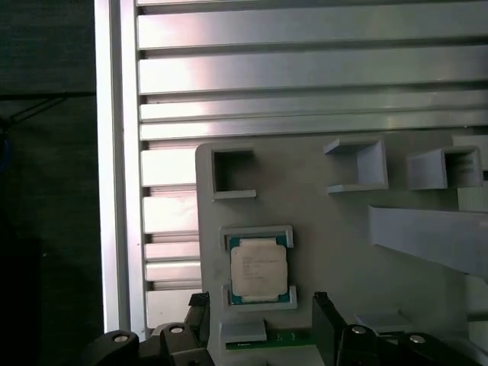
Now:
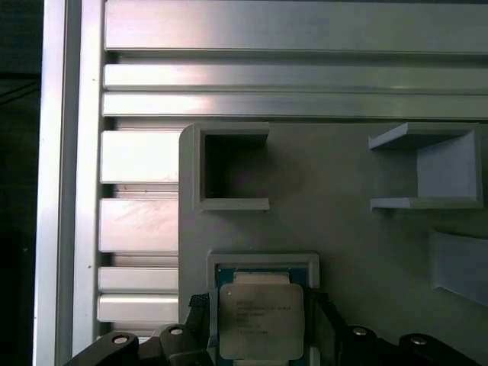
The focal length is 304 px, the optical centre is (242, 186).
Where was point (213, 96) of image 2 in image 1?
[217, 122]
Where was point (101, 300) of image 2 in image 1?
[147, 266]
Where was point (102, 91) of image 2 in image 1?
[139, 123]
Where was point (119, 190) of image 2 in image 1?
[154, 191]
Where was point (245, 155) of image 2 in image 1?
[241, 162]
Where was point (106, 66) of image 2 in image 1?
[141, 106]
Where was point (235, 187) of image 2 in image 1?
[235, 184]
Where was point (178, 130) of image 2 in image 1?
[194, 147]
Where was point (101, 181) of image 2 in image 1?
[143, 185]
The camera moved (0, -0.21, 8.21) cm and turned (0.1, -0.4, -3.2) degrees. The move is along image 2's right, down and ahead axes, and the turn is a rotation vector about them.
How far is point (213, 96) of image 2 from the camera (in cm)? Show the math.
Same point in image 1: (217, 122)
Lens distortion: small
Without the rotation = (217, 122) rotated by (-0.1, 0.4, 3.2) degrees = (223, 121)
Shift in y = 121 - 96 = 25 px
Pixels from centre = 121 - 186 = -65 px
Depth = (focal length · move down - pixels from centre · move ahead) / shift = (304 · (-0.21) - (-65) · 8.21) / 25 = (-63.84 - (-533.65)) / 25 = 469.81 / 25 = 18.8 cm
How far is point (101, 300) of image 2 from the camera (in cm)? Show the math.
Same point in image 1: (147, 266)
Lens distortion: small
Without the rotation = (147, 266) rotated by (-0.1, 0.4, 3.2) degrees = (145, 261)
Shift in x = 145 - 101 = 44 px
Pixels from centre = 145 - 242 = -97 px
Depth = (focal length · move right - pixels from centre · move ahead) / shift = (304 · 0 - (-97) · 8.21) / 44 = (0 - (-796.37)) / 44 = 796.37 / 44 = 18.1 cm
